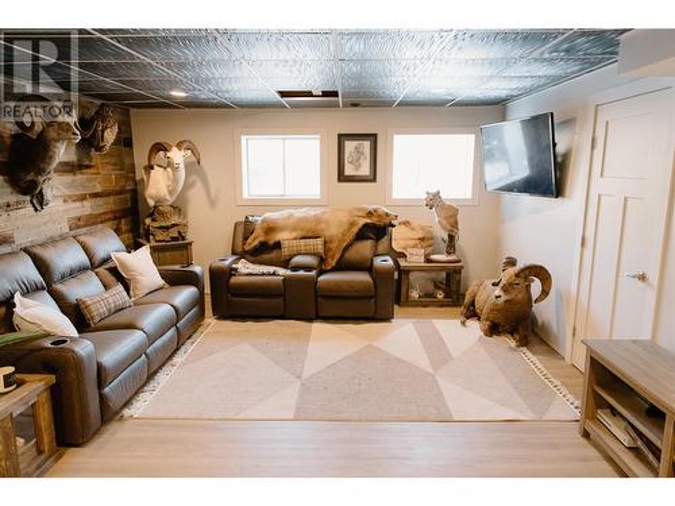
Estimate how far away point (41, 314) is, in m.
2.508
